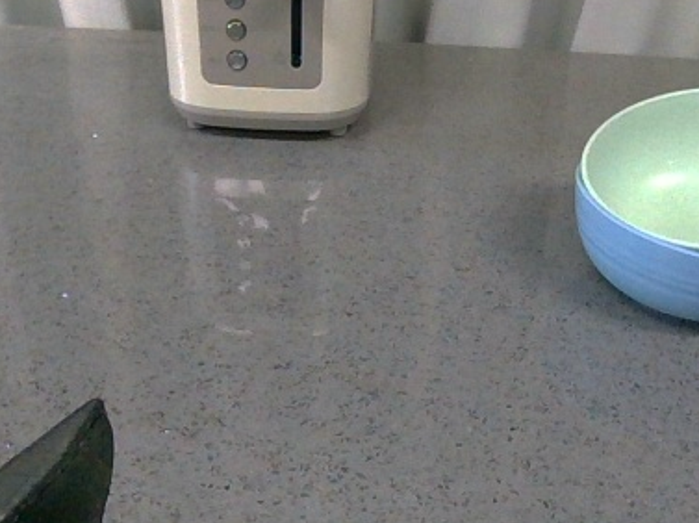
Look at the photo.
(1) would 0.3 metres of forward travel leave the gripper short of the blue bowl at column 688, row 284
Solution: no
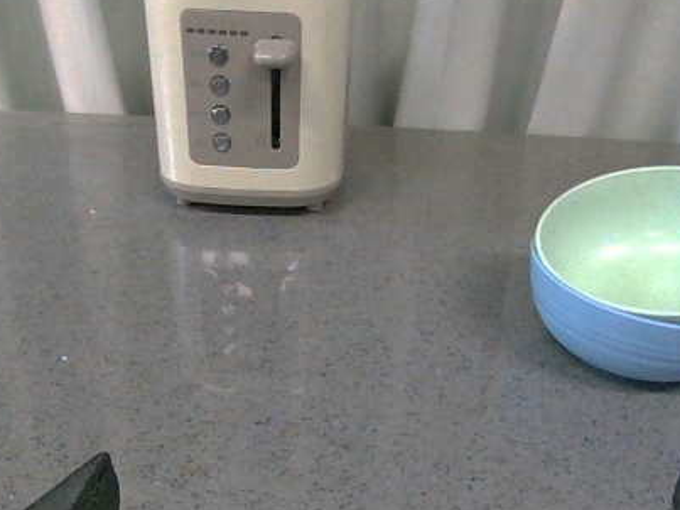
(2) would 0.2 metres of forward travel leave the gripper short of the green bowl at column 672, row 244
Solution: yes
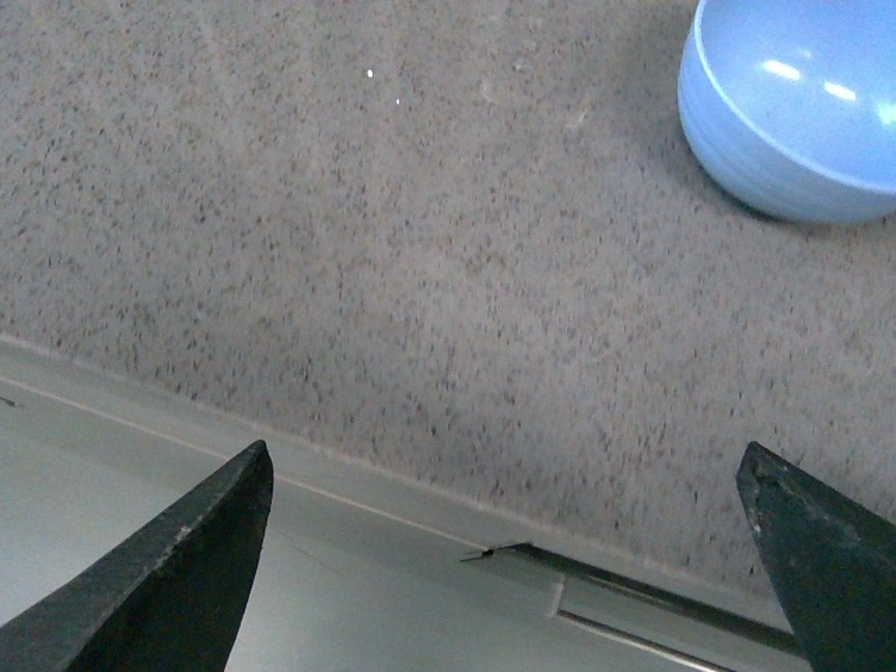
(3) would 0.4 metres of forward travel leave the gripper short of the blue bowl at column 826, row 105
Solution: no
